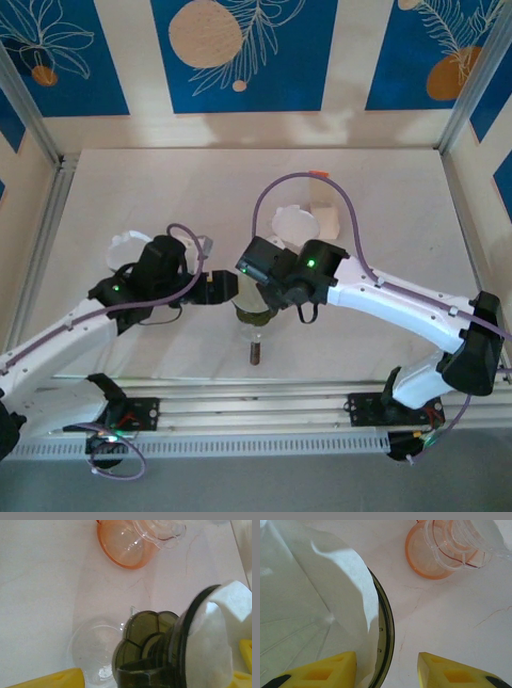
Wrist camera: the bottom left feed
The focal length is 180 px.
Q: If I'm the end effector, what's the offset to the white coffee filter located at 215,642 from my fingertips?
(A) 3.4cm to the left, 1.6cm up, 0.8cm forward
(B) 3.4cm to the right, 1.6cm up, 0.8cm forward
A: B
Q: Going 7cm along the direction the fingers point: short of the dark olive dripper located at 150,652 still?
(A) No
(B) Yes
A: A
